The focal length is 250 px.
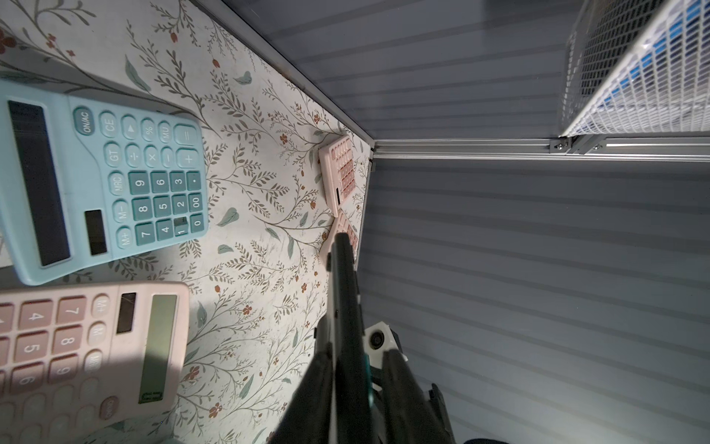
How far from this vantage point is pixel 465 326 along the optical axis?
61.0 cm

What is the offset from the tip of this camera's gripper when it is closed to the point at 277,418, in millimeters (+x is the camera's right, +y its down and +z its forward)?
(-139, 285, 357)

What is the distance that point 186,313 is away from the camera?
9.72 inches

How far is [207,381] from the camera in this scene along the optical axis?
0.32m

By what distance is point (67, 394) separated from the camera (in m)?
0.19

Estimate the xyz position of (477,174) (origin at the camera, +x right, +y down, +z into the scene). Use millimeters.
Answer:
(305, -109, 618)

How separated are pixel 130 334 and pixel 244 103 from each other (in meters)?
0.26

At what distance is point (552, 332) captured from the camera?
532 mm

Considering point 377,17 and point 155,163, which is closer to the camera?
point 155,163

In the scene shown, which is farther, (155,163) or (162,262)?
(162,262)

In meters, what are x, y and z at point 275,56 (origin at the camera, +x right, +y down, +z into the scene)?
(-0.116, -0.226, 0.365)

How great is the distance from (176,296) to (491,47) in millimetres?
439

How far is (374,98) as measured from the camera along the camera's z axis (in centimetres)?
48.2

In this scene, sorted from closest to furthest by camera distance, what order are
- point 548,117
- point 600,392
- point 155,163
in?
1. point 155,163
2. point 548,117
3. point 600,392

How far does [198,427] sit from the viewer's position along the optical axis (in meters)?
0.32

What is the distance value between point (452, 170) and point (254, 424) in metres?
0.65

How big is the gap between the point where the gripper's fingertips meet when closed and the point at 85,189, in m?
0.24

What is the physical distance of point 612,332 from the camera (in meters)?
0.49

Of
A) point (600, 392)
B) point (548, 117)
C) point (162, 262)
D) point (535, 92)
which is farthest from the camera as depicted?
point (600, 392)

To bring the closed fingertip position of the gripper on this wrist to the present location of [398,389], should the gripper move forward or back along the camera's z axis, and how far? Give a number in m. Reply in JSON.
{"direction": "back", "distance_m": 0.022}

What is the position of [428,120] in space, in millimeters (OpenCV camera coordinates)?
(159, -204, 536)

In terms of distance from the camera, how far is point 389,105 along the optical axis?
49.8 centimetres

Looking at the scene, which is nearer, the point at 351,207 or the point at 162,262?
the point at 162,262

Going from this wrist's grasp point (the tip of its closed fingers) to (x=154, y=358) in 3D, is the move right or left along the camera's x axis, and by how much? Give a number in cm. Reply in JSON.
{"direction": "left", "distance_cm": 18.8}

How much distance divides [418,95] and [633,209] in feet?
1.55

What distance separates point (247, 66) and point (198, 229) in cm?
20.3

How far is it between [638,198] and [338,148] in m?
0.59
